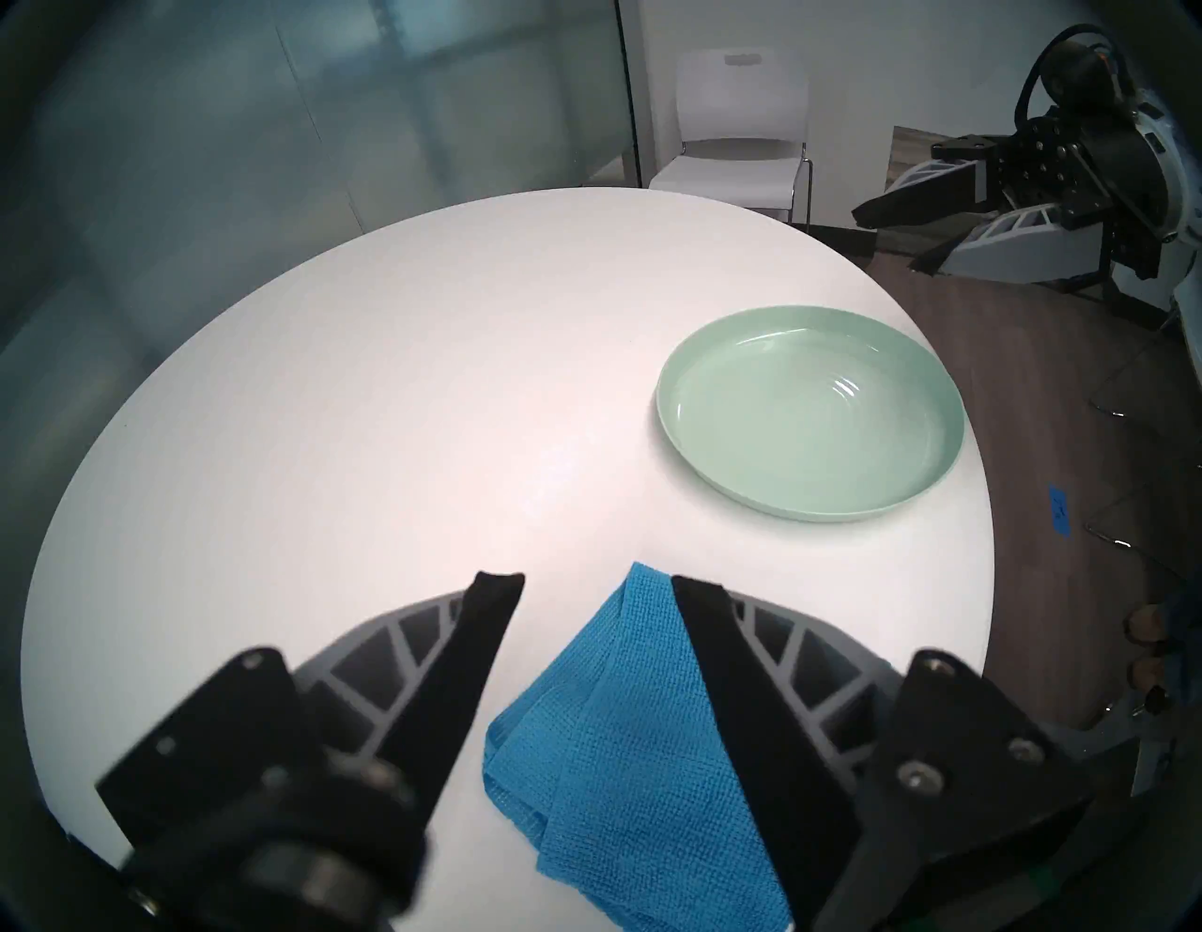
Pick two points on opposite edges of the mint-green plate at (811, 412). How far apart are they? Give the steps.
True size ~ 18.6 cm
Edges: (659, 380), (961, 446)
Size in pixels = sqrt((961 - 659)**2 + (446 - 380)**2) = 309 px
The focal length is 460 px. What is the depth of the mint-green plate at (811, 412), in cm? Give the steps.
Distance from the camera = focal length * true size / size in pixels = 460 * 18.6 / 309 = 27.7 cm
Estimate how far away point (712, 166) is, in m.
1.452
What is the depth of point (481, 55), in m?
0.961
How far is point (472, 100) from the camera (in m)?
0.993
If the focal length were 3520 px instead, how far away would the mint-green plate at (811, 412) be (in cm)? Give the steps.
Distance from the camera = focal length * true size / size in pixels = 3520 * 18.6 / 309 = 211.9 cm
